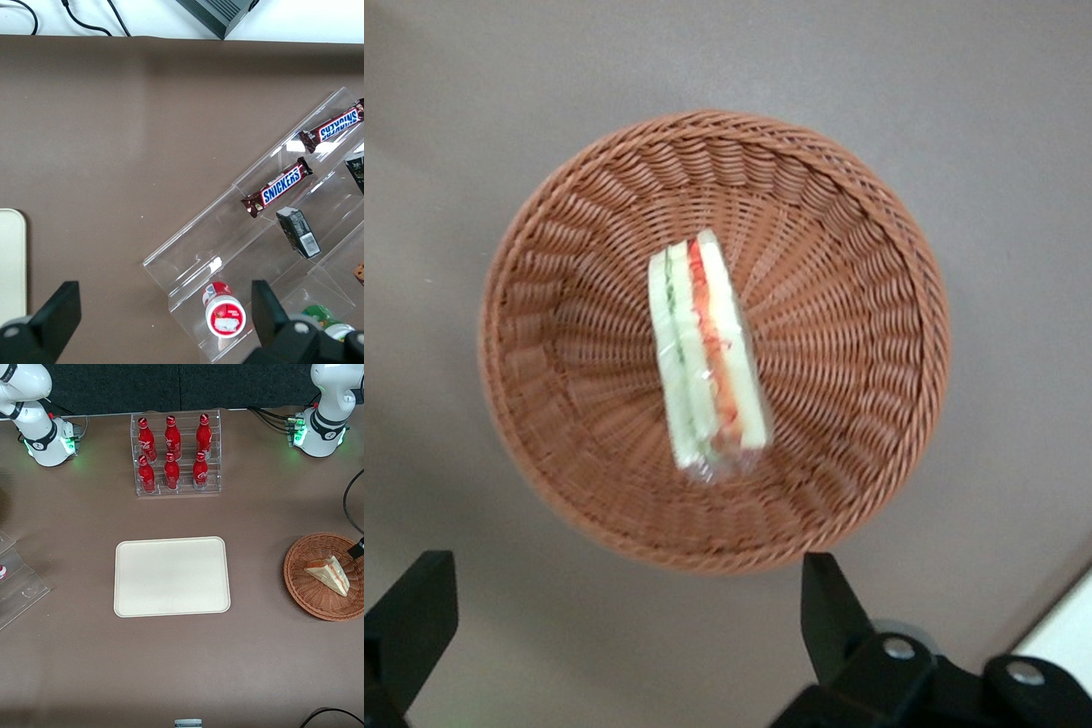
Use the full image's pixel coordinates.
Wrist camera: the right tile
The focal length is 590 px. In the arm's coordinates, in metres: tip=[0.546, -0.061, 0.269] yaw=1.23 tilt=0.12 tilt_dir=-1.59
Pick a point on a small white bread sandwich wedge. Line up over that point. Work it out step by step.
Small white bread sandwich wedge: pixel (707, 357)
Where the gripper would land: (685, 413)
Gap right in the image ≈ 0.010 m
Gap up in the image ≈ 0.028 m
Image right, in the arm's axes = (cos(yaw), sin(yaw)) = (cos(1.23), sin(1.23)) = (0.334, 0.942)
Image up, in the arm's axes = (-sin(yaw), cos(yaw)) = (-0.942, 0.334)
Move = gap right × image right + gap up × image up = 0.010 × (0.334, 0.942) + 0.028 × (-0.942, 0.334) = (-0.023, 0.019) m
New position = tip + move = (0.546, -0.061) + (-0.023, 0.019) = (0.523, -0.042) m
Length of the move = √((-0.023)² + 0.019²) = 0.030 m
Lined up to begin with (within 0.02 m)? 0.030 ≥ 0.02, so no
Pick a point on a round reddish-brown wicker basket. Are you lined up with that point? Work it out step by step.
Round reddish-brown wicker basket: pixel (856, 455)
Where the gripper would land: (685, 413)
Gap right in the image ≈ 0.105 m
Gap up in the image ≈ -0.051 m
Image right, in the arm's axes = (cos(yaw), sin(yaw)) = (cos(1.23), sin(1.23)) = (0.334, 0.942)
Image up, in the arm's axes = (-sin(yaw), cos(yaw)) = (-0.942, 0.334)
Move = gap right × image right + gap up × image up = 0.105 × (0.334, 0.942) + (-0.051) × (-0.942, 0.334) = (0.083, 0.082) m
New position = tip + move = (0.546, -0.061) + (0.083, 0.082) = (0.629, 0.021) m
Length of the move = √(0.083² + 0.082²) = 0.117 m
Lined up (within 0.02 m)? 0.117 ≥ 0.02, so no
